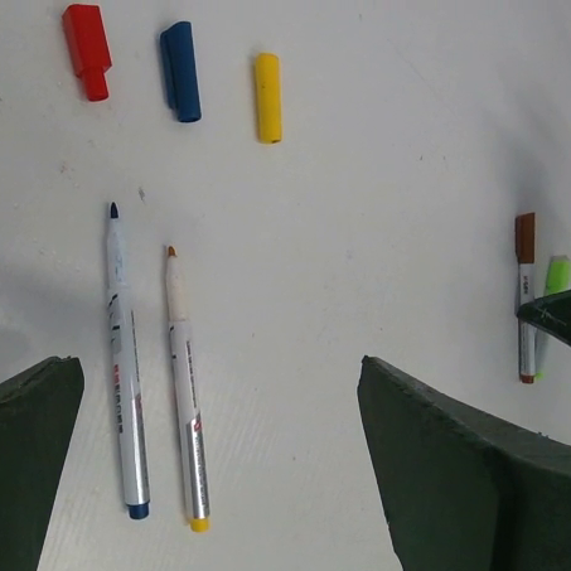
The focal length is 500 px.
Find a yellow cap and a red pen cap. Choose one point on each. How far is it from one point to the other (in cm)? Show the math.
Yellow cap: pixel (267, 63), depth ≈ 24.3 cm
Red pen cap: pixel (82, 19), depth ≈ 18.9 cm
Difference across the image ≈ 7.8 cm
Depth difference = 24.3 − 18.9 = 5.4 cm
Total distance = √(difference across the image² + depth difference²) = √(7.8² + 5.4²) = 9.5 cm
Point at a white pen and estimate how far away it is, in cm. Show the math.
Pixel: (121, 315)
Opposite edges: (110, 207), (138, 518)
Span in pixels = √((138 − 110)² + (518 − 207)²) = 312 px
Physical span ≈ 13.3 cm
Depth = focal length × physical span / span in pixels = 500 × 13.3 / 312 = 21.3 cm
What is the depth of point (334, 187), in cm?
28.4
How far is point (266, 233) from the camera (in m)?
0.256
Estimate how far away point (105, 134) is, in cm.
20.7
